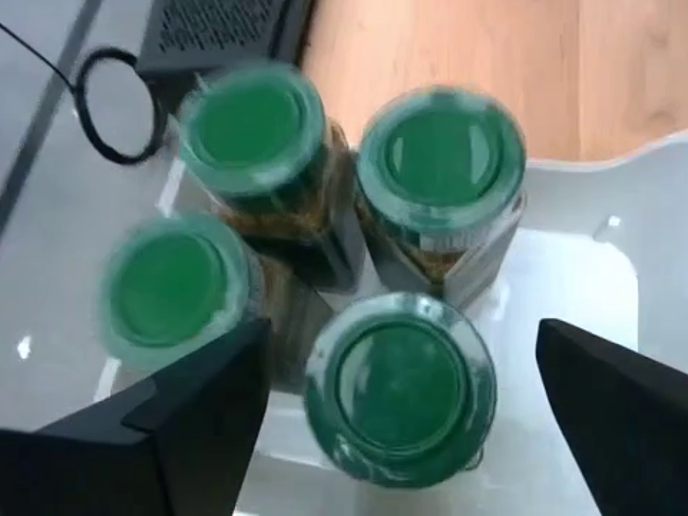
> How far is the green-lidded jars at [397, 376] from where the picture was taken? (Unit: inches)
approx. 4.0in
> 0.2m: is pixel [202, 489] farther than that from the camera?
no
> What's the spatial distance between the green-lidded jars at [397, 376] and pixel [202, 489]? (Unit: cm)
approx. 4.7cm
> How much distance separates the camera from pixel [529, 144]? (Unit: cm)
approx. 23.8cm
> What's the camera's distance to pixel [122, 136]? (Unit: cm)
approx. 134.3cm
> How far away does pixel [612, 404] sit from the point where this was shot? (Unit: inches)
approx. 3.1in
